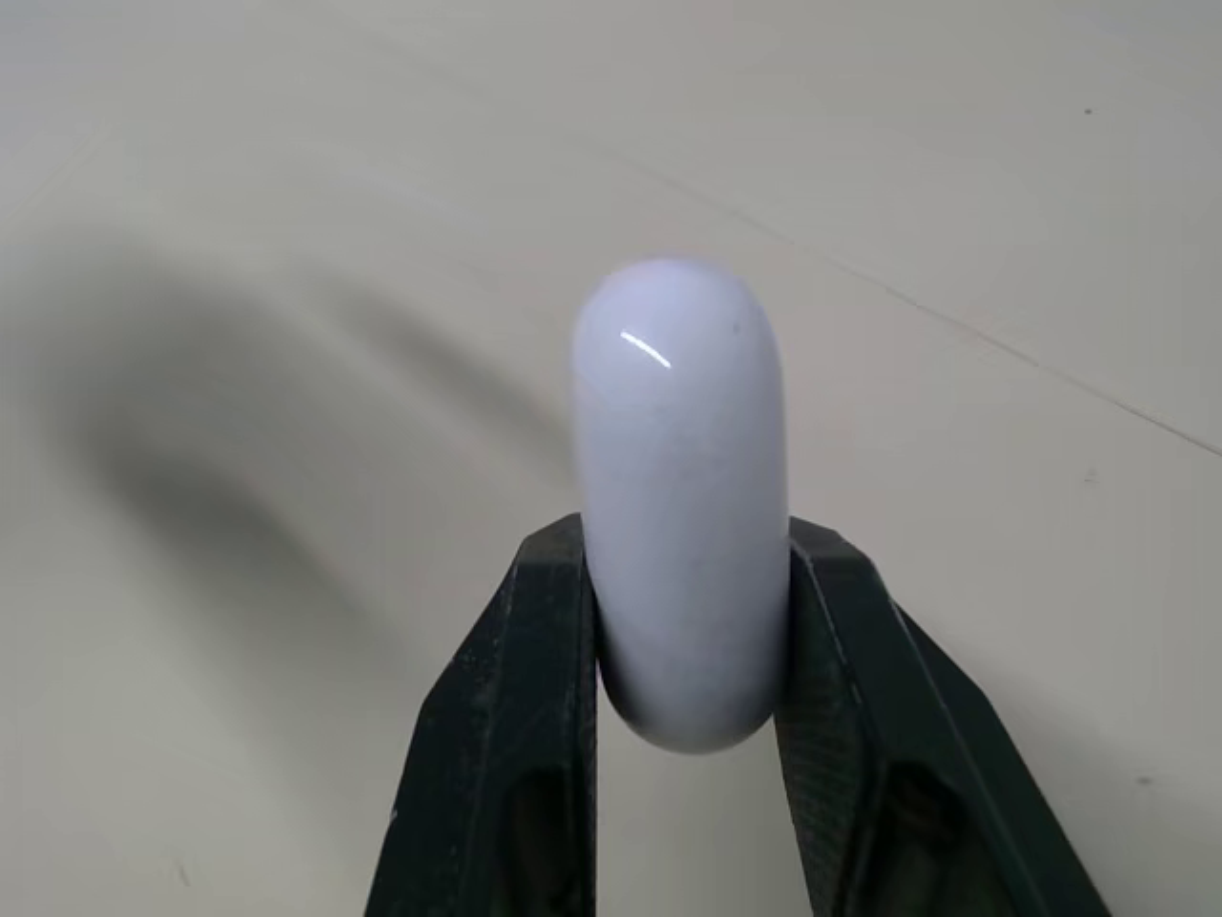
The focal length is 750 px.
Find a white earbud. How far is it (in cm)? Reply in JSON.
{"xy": [676, 363], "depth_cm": 6.6}
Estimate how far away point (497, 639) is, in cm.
6.5
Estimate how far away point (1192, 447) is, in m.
0.18
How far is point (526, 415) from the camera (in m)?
0.21
